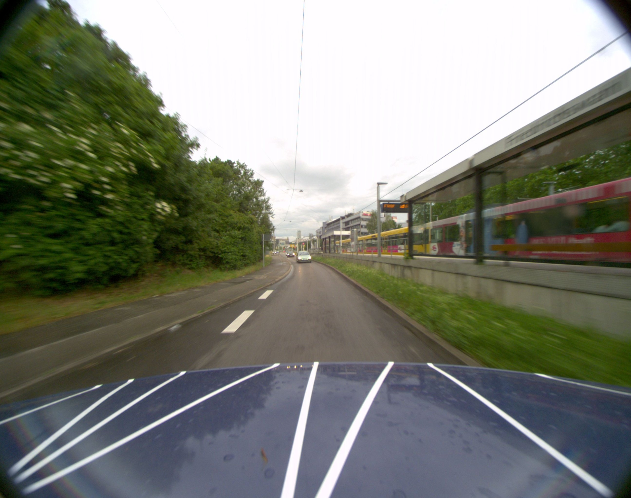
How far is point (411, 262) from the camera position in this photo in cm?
860

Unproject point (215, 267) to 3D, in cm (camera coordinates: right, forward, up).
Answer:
(-618, 1356, -96)

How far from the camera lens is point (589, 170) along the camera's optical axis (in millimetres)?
23087

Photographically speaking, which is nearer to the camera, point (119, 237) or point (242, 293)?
point (119, 237)

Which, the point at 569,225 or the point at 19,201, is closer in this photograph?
the point at 19,201

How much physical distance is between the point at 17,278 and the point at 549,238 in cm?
1659

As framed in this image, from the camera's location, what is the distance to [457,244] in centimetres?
1428

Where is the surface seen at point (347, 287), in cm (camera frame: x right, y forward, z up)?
(132, 971, -156)

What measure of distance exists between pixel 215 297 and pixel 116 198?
153 inches

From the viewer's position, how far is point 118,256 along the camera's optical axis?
6299 mm

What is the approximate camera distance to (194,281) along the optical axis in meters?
10.1

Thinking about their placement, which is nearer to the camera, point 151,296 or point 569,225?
point 151,296

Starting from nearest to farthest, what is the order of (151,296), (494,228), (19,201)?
(19,201) → (151,296) → (494,228)

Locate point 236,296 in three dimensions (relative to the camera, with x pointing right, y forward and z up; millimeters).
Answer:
(-2910, 7984, -1606)

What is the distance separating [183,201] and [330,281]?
734 cm

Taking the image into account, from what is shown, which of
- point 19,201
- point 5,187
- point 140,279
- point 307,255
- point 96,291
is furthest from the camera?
point 307,255

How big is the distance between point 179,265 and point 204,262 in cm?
257

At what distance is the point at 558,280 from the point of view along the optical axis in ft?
11.8

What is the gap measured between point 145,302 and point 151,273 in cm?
167

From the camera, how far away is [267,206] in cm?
2863

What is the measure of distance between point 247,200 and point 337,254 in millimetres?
11261

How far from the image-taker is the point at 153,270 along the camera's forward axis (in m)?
8.09

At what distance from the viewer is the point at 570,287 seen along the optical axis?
345 cm
